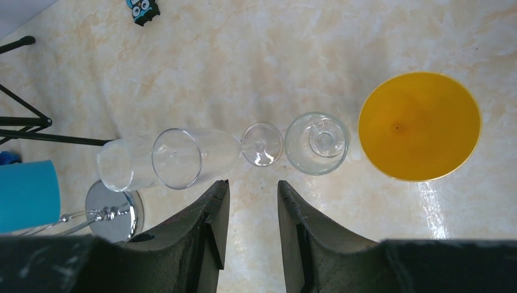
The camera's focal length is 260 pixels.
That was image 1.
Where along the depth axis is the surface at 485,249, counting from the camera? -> The depth is 0.033 m.
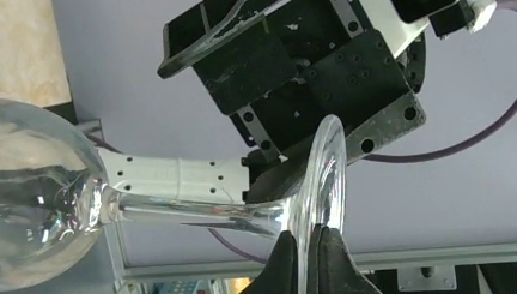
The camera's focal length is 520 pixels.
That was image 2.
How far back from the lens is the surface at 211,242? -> I'd say 0.975 m.
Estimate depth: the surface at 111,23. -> Somewhere near 0.932 m.
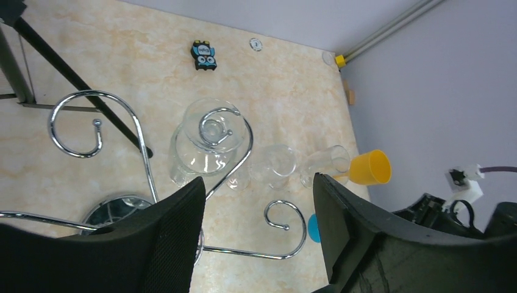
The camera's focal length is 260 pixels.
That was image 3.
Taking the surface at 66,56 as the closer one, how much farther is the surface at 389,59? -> Something like 0.358 m.
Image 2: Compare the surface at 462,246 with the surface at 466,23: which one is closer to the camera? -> The surface at 466,23 sits closer.
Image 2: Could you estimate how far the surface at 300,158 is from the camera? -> Roughly 0.273 m from the viewpoint.
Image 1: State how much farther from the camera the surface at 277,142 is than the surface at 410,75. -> Depth difference is 0.212 m.
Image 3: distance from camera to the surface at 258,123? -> It's about 0.679 m away.
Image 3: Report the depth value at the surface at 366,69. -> Somewhere near 0.910 m.
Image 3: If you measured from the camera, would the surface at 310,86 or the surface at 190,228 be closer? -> That's the surface at 190,228.
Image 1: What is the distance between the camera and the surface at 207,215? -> It's about 0.093 m away.
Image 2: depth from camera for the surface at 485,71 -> Maybe 0.818 m.
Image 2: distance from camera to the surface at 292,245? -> The surface at 292,245 sits about 0.123 m away.
